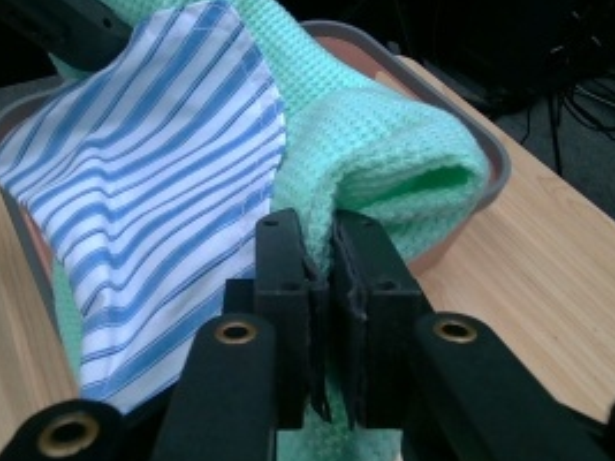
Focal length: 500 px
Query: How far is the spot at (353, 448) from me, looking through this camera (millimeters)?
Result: 91 millimeters
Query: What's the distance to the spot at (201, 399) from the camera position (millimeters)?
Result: 56 millimeters
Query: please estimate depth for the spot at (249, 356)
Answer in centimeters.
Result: 6.4 centimeters
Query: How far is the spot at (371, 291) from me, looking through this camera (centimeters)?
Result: 7.5 centimeters
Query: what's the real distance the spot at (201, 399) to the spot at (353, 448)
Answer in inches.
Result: 1.8 inches
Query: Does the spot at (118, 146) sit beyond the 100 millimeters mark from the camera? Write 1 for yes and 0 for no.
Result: 1
